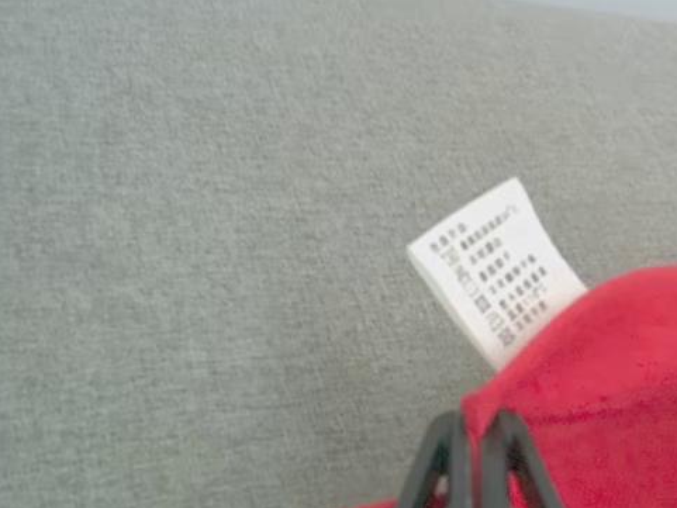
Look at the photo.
Input: So how far away from us is the spot at pixel 344,121 in this picture?
Output: 254 mm
Input: In this image, which is closer: the spot at pixel 272,11 or the spot at pixel 638,59?
Output: the spot at pixel 272,11
Input: Find the depth of the spot at pixel 363,242.
Output: 217 mm
Input: So how far away from us is the spot at pixel 323,172 in this picture?
Output: 235 mm
Input: Give me the depth of the spot at pixel 432,94.
Output: 279 mm
Input: Please estimate how far the spot at pixel 432,94 lies from the spot at pixel 344,121.
Output: 45 mm
Input: Estimate depth: the spot at pixel 49,23.
Output: 260 mm
